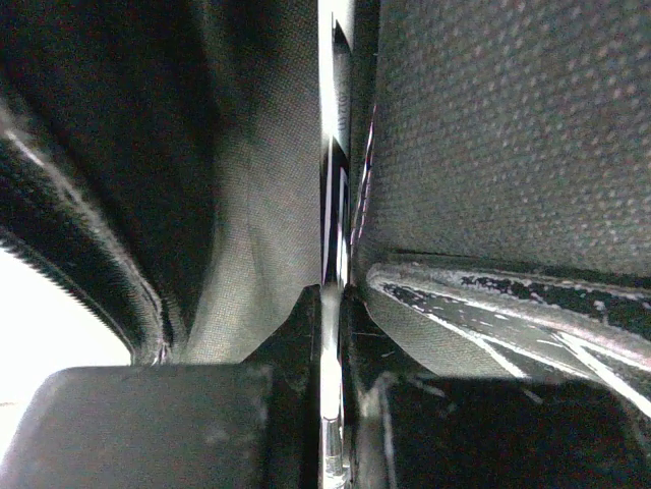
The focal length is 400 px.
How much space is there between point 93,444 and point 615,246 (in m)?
0.064

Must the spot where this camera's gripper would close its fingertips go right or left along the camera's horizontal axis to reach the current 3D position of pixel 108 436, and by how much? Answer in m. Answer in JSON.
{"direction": "left", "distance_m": 0.018}

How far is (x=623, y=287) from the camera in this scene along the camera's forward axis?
5.4 centimetres

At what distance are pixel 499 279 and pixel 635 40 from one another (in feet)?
0.122

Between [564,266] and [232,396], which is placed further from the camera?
[564,266]

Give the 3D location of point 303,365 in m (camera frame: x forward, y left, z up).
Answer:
(0.078, 0.005, -0.024)

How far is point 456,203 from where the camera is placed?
0.231 feet

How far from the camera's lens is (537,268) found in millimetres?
63

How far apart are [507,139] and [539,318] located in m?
0.028

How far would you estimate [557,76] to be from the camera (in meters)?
0.055

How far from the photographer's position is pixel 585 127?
2.13 inches

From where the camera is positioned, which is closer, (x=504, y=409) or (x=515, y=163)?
(x=504, y=409)

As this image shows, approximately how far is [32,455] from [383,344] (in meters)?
0.070

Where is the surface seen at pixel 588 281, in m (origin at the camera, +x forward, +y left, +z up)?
(0.057, -0.037, -0.005)

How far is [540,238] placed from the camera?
0.199 ft

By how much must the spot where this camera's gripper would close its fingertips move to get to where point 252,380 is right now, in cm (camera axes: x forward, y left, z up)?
(-11.5, 0.8, 0.8)

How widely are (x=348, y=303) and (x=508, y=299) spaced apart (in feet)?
0.204

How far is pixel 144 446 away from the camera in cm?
3.0

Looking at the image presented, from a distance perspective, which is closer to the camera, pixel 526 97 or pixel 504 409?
pixel 504 409

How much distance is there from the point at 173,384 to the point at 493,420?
2.7cm

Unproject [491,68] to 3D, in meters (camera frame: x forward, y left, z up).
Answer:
(0.060, -0.025, 0.027)

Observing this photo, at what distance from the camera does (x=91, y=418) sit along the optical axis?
0.032 m

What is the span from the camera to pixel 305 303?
0.123 meters

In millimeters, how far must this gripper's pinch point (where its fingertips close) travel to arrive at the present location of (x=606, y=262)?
102
